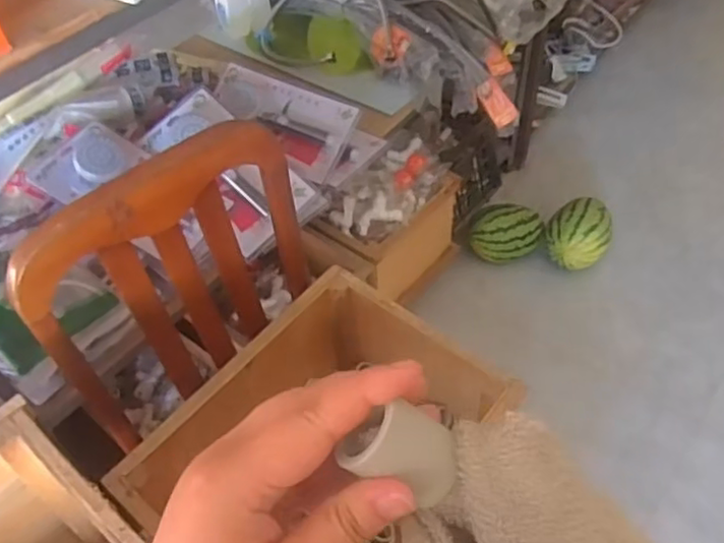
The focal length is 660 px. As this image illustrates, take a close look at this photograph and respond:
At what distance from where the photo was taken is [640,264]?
1.793 meters

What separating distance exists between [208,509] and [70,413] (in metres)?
0.841

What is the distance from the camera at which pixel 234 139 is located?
0.717 meters

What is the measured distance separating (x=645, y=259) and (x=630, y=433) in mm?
514

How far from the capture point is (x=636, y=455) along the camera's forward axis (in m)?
1.476

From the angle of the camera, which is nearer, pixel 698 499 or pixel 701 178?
pixel 698 499

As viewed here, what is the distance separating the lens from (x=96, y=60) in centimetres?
129.3

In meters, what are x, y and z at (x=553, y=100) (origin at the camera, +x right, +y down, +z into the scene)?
(0.582, -0.520, 2.044)

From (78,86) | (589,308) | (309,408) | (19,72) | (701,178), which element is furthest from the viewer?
(701,178)

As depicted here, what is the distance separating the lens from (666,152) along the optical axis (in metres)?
2.298

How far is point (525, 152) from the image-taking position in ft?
6.977

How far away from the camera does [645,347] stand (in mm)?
1662

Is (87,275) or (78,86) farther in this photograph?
(78,86)

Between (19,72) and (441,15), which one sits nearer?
(19,72)

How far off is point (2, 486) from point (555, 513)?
558 millimetres

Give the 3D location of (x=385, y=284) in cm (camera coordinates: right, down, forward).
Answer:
(5.4, 3.0, 151.6)

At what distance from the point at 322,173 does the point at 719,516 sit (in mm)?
1069

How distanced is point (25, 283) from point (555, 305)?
1390 mm

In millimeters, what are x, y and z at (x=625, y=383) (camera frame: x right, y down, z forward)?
(630, 270, 1599)

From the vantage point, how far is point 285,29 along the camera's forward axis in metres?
1.714

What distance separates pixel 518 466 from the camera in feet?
0.747

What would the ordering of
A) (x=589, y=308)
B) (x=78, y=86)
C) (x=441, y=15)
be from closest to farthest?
(x=78, y=86), (x=441, y=15), (x=589, y=308)

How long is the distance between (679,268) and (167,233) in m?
1.495
